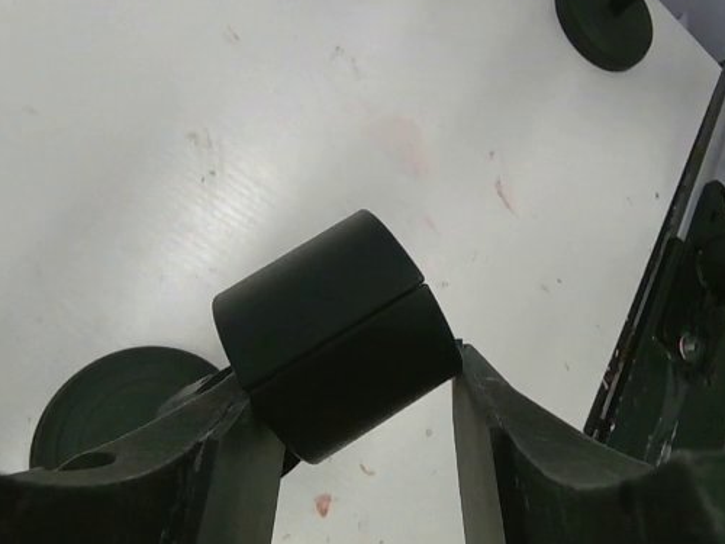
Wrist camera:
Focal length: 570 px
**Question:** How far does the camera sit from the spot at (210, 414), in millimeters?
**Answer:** Close to 97mm.

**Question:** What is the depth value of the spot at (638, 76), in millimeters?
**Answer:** Its depth is about 562mm.

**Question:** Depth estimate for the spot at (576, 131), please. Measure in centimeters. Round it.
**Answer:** The spot at (576, 131) sits about 51cm away.

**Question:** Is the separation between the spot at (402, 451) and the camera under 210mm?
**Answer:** No.

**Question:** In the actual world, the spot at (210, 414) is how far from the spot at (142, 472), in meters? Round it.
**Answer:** Close to 0.03m.

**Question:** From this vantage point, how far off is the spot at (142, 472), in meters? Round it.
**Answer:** The camera is 0.07m from the spot at (142, 472).

